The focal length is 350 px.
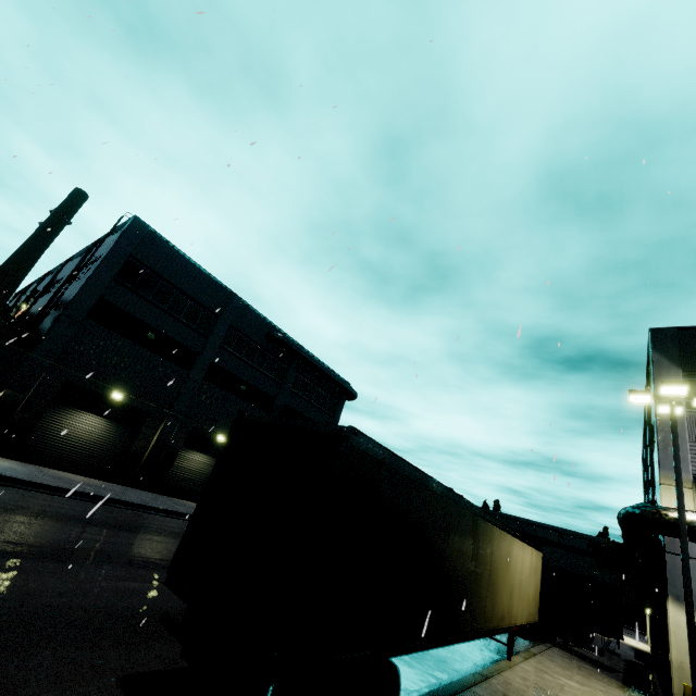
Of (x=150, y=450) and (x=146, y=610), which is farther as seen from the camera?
(x=150, y=450)

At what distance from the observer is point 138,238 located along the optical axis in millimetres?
22078

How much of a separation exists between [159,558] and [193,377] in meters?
15.4

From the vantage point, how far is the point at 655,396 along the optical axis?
42.6 feet

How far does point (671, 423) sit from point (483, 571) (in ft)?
30.0

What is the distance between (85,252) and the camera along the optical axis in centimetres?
2667

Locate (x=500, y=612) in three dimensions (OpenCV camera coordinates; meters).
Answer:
(4.44, 7.70, 10.12)

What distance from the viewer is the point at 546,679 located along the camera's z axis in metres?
10.8

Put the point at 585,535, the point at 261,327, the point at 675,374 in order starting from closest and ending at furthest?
the point at 675,374
the point at 261,327
the point at 585,535

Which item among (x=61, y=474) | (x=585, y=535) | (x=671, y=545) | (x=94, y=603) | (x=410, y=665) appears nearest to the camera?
(x=94, y=603)

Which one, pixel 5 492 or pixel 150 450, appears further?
pixel 150 450

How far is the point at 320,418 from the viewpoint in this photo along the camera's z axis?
35000 millimetres

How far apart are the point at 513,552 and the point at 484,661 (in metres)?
3.76

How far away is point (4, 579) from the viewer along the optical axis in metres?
6.54

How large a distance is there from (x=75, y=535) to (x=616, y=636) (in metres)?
22.5

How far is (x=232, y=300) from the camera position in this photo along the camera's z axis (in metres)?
27.2

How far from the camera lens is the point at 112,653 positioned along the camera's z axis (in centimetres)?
545

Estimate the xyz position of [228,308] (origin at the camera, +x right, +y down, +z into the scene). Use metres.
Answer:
(-9.24, -3.08, 27.00)

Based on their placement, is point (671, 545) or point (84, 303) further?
point (84, 303)

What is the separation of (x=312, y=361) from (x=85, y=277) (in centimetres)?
1788

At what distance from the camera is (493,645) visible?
46.0ft

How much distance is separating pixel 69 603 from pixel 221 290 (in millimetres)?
22722

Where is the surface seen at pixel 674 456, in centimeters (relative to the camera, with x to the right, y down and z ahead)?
(1111, 368, 1184)
